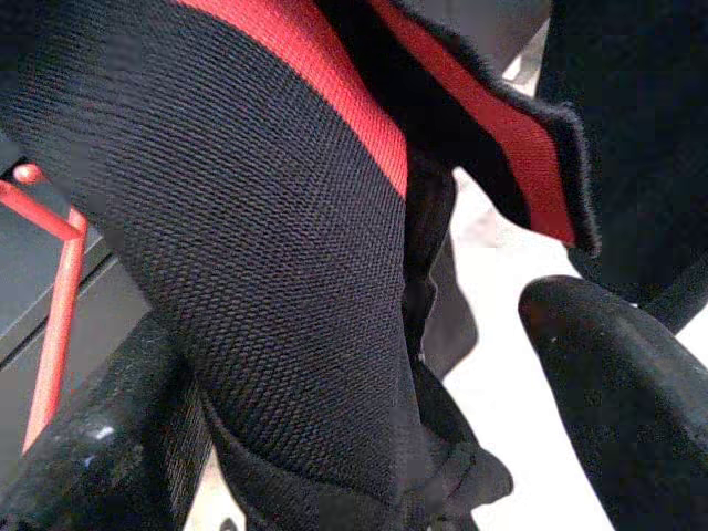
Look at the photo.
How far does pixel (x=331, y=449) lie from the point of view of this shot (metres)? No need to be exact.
Somewhere near 0.06 m.
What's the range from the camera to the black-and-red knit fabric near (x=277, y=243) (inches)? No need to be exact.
2 in or so.
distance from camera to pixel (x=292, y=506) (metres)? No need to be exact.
Its depth is about 0.06 m.
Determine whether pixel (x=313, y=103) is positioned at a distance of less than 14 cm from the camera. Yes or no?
yes
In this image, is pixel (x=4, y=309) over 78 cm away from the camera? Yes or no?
no
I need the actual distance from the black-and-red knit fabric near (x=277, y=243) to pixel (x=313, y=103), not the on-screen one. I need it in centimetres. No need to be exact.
Somewhere around 2 cm.
